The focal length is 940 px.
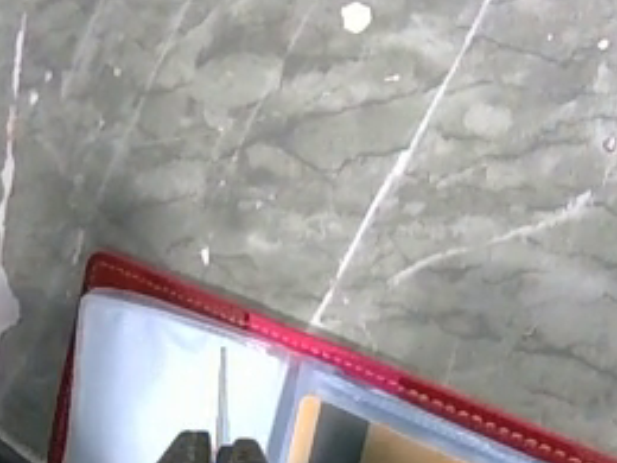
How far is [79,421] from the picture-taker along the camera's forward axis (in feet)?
0.82

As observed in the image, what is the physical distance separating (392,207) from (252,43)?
55 mm

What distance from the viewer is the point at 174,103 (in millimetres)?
243

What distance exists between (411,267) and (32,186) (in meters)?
0.13

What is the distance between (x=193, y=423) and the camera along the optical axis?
22.3 centimetres

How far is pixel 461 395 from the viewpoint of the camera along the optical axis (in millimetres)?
195

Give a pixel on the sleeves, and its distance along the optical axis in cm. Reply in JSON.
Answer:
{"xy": [145, 400], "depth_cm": 23.1}

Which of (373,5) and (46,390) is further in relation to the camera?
(46,390)

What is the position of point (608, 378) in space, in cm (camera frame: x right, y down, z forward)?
(5.7, 2.8, 17.7)

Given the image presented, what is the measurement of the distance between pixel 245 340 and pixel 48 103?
10.2 centimetres

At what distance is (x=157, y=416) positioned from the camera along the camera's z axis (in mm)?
229

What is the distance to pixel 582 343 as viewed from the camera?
0.18 metres

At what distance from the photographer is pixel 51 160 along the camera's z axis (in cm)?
27.1

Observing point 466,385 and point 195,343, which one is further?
point 195,343

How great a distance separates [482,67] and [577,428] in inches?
2.91

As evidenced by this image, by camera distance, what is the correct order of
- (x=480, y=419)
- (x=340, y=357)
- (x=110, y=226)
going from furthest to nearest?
(x=110, y=226) > (x=340, y=357) > (x=480, y=419)

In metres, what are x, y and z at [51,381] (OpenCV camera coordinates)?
(-0.077, 0.044, 0.271)

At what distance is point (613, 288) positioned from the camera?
17.8cm
